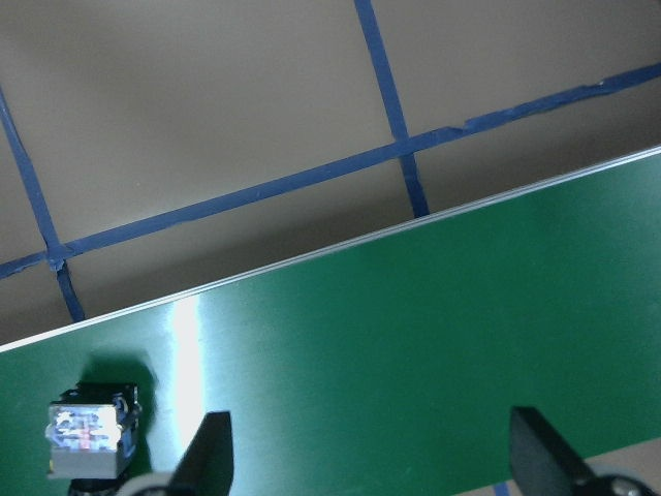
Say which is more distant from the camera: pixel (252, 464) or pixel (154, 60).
Pixel (154, 60)
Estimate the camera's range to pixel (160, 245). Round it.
Around 32 cm
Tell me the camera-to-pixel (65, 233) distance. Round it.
Around 32 cm
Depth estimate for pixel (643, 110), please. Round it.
Around 31 cm
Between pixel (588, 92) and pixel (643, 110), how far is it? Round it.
Around 4 cm
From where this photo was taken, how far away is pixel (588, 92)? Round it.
Around 31 cm
